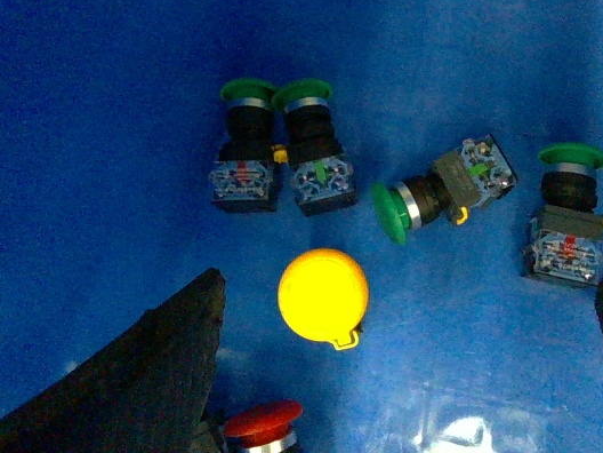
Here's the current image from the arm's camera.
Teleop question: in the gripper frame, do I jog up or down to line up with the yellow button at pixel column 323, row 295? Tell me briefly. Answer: Go down.
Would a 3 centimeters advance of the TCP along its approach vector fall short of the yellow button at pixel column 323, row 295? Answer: Yes.
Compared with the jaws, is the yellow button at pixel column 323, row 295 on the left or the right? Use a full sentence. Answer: Relative to the end effector, the yellow button at pixel column 323, row 295 falls on the left.
